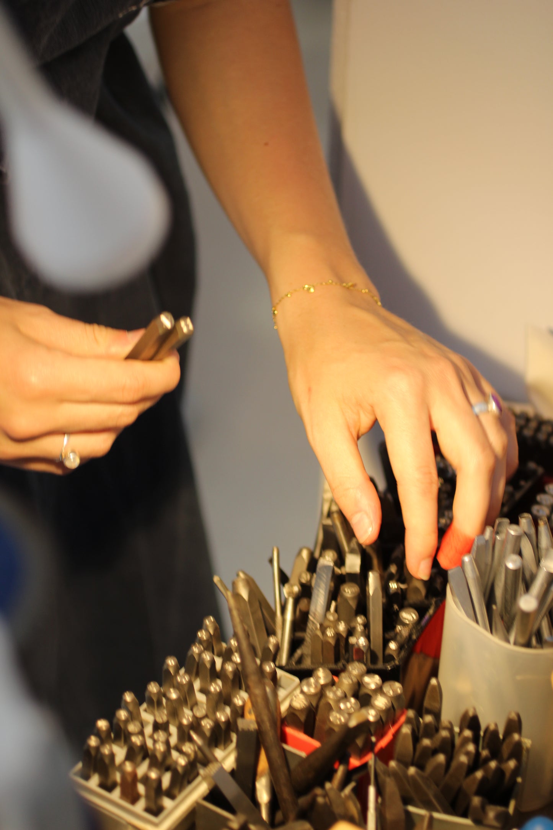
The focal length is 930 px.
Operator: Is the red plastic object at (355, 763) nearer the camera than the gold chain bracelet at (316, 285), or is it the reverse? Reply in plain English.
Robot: The red plastic object is closest.
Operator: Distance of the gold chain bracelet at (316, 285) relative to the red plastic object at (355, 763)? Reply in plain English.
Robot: It comes to 30.2cm.
